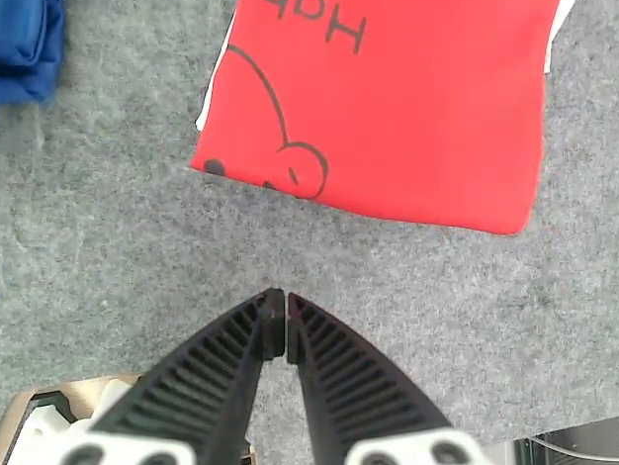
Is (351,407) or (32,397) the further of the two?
(32,397)

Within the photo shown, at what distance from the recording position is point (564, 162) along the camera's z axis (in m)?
0.30

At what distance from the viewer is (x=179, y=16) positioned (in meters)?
0.24

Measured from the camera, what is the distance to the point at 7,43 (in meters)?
0.21

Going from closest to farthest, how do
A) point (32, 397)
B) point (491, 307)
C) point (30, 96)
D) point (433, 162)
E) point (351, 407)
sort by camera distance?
point (351, 407) < point (433, 162) < point (30, 96) < point (32, 397) < point (491, 307)

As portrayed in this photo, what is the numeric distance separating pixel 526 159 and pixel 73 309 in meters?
0.24

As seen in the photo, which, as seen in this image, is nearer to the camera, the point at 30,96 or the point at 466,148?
the point at 466,148

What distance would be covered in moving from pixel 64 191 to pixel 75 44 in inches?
2.97

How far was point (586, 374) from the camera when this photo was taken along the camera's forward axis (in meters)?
0.32

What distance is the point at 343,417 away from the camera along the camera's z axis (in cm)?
8.6

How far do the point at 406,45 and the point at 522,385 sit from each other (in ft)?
0.82

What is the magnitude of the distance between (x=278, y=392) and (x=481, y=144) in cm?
18.7

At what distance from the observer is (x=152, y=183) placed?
246 mm

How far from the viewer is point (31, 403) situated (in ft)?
0.81

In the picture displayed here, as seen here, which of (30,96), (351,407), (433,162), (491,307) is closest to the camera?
(351,407)

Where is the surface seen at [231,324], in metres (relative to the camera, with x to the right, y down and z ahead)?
(-0.020, 0.024, 0.116)

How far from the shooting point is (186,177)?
9.79 inches

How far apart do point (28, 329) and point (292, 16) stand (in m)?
0.21

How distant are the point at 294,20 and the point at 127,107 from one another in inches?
4.18

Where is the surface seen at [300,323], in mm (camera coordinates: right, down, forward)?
(-3, 24, 119)

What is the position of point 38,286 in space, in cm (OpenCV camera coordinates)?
(-14.4, 2.9, 24.1)

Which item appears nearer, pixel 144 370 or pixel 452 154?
pixel 452 154

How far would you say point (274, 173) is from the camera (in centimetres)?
18.5
